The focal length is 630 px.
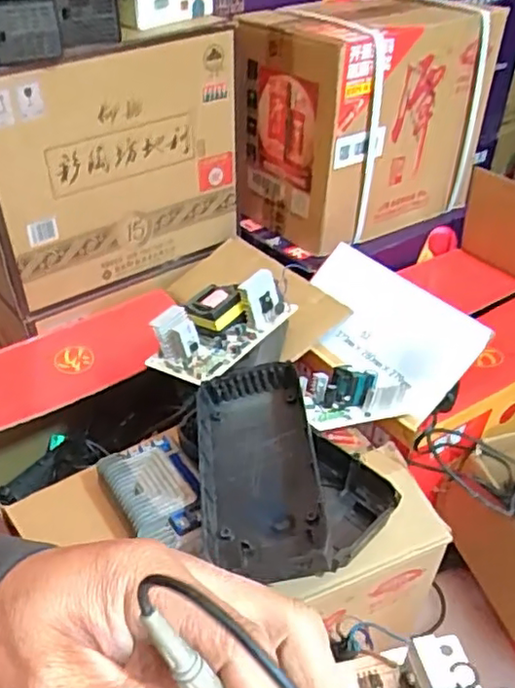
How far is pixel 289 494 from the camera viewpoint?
1.791 ft

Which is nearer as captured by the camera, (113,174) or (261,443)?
(261,443)

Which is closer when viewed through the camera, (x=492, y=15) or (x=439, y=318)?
(x=439, y=318)

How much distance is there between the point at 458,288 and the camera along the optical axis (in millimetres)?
1050

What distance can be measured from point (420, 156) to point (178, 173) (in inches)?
14.30

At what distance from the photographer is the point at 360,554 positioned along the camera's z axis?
58.4cm

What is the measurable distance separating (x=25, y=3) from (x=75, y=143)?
0.159 metres

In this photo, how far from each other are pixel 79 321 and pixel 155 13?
1.374 feet

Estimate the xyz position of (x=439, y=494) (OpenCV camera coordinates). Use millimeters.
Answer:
(244, 204, 847)

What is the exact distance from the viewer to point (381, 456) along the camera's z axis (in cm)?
65.8

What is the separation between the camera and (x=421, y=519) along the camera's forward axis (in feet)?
2.035

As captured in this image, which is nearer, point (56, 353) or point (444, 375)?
point (444, 375)

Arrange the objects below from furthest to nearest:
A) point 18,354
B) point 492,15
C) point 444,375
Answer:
point 492,15, point 18,354, point 444,375

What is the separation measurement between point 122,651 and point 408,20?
0.928 m

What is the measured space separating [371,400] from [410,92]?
0.451 metres

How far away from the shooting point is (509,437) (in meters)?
0.850

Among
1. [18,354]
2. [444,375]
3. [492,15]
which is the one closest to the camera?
[444,375]

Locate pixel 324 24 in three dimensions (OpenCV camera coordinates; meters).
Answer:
(0.082, -0.401, 0.858)

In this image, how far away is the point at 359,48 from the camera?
0.841 m

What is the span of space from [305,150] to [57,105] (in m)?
0.349

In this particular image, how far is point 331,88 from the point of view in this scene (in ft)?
2.862

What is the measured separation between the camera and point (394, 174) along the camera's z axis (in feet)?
3.216

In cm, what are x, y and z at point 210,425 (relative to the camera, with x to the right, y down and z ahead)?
(-4.8, 8.4, 63.3)
